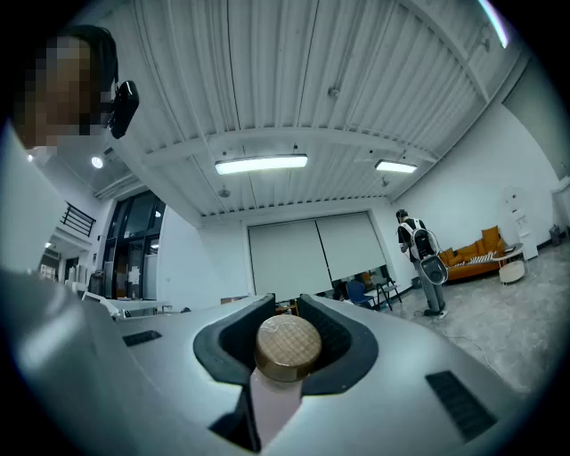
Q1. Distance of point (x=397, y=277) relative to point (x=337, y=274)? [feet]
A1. 5.8 feet.

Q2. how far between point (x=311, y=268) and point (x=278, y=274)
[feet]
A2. 2.6 feet.

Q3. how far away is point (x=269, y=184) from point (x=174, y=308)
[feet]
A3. 11.5 feet.

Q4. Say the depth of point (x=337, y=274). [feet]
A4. 9.9 feet.

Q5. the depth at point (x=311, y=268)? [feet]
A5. 10.0 feet.

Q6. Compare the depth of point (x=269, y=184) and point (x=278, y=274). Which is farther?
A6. Point (x=278, y=274).

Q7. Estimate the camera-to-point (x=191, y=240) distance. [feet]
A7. 9.5 feet.

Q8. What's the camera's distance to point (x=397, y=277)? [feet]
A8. 9.4 feet.

